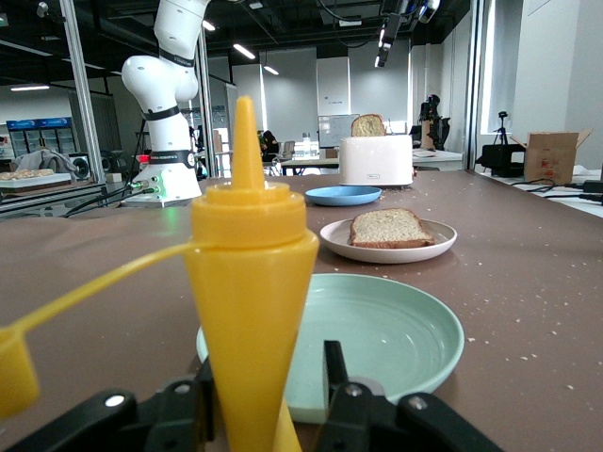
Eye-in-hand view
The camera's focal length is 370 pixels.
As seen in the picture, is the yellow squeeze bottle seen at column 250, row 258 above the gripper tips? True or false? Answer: true
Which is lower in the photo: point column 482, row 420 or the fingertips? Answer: point column 482, row 420
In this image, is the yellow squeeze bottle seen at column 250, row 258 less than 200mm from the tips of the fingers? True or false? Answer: true
